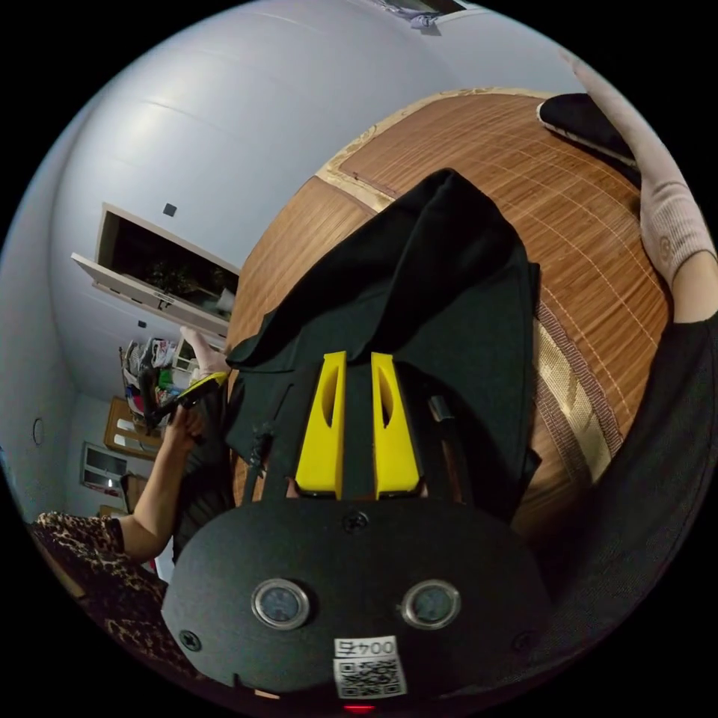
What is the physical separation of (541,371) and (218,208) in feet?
8.18

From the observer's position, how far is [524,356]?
0.474 ft

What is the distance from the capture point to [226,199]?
1.34 meters

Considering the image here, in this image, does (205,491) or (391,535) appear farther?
(205,491)

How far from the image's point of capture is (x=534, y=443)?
0.450 ft

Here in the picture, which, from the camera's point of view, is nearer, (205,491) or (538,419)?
(538,419)

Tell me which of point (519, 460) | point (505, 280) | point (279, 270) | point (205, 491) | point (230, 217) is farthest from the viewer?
point (230, 217)

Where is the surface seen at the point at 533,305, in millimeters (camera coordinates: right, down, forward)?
(174, -60, 162)

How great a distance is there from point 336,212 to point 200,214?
200.2cm

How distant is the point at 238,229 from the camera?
5.436ft

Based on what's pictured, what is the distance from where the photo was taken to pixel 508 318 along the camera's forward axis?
164mm

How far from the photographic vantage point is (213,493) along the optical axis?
1.529ft

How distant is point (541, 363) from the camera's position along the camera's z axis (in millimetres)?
149

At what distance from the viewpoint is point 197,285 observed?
114.05 inches

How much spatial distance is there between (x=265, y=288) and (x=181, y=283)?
3.48 meters

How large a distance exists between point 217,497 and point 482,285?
79.2 centimetres

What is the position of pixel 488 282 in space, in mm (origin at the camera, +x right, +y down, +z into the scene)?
(130, -85, 182)

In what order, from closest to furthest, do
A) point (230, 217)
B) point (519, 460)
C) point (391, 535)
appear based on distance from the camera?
point (391, 535), point (519, 460), point (230, 217)

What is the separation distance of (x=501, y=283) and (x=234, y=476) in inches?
29.58

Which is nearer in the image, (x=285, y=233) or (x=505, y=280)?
(x=505, y=280)

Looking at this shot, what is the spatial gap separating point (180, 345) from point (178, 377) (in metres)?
0.48

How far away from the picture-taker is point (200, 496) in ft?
1.43

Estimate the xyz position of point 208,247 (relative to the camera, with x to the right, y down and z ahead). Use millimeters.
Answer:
(-1689, -1288, 1719)
